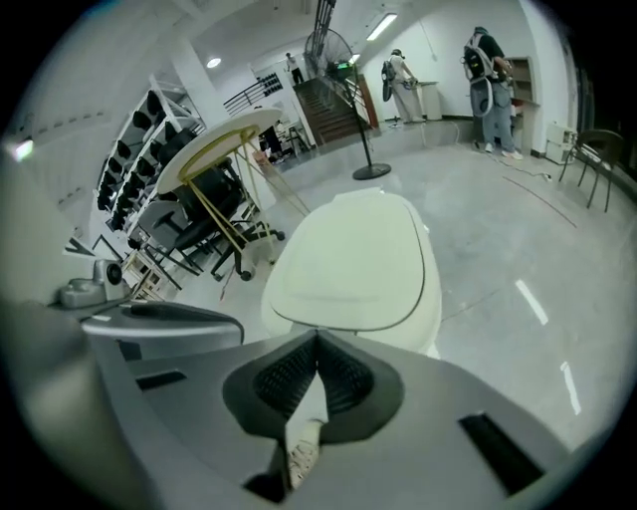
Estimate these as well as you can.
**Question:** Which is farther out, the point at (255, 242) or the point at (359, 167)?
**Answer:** The point at (359, 167)

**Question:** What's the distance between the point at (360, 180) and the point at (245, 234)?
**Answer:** 1.16 meters

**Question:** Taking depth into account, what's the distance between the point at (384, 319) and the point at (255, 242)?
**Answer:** 1.31 meters

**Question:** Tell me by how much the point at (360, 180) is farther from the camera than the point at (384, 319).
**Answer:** 1.23 meters

